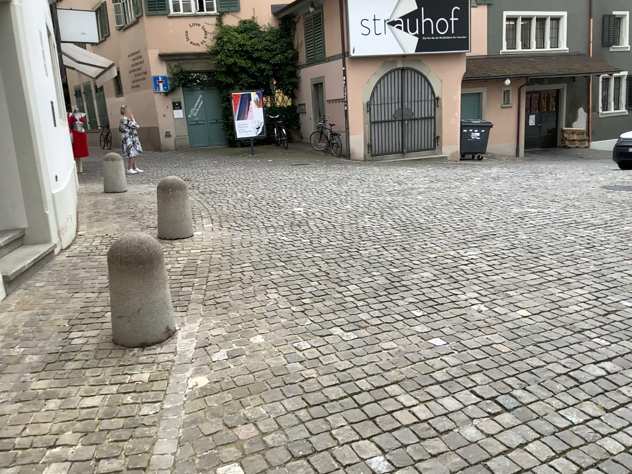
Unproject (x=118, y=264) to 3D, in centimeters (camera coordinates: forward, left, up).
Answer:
(331, 121, -17)

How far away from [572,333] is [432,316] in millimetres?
886

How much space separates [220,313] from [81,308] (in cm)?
107

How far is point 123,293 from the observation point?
3.32 metres

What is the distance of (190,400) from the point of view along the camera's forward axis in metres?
2.69

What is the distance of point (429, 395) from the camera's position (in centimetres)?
267

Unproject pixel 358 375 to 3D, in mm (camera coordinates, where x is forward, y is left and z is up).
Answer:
(2881, -259, -754)

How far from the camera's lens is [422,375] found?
2.87 m

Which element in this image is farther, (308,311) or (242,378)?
(308,311)

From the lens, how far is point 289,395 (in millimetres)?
2697

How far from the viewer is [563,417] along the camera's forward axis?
98.0 inches

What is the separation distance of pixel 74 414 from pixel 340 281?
2365mm

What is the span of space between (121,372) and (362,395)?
1.38 m

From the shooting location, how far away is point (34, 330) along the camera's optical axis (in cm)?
357

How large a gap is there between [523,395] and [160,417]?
5.93 feet

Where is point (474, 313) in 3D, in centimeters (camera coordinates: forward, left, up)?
(372, -115, -54)

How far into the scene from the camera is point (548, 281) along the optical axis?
4336 millimetres

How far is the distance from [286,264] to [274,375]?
2030 mm

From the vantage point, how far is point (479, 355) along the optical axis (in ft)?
10.1
